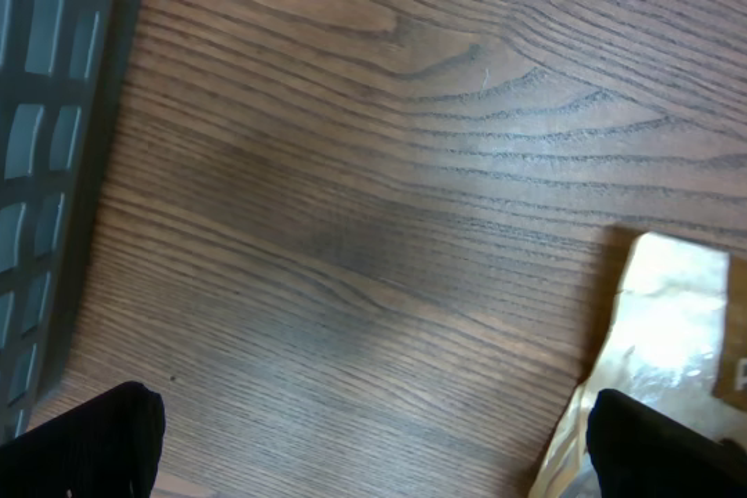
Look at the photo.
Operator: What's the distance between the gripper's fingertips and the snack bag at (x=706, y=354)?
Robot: 0.204 m
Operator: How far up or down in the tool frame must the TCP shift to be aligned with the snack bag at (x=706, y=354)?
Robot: 0.068 m down
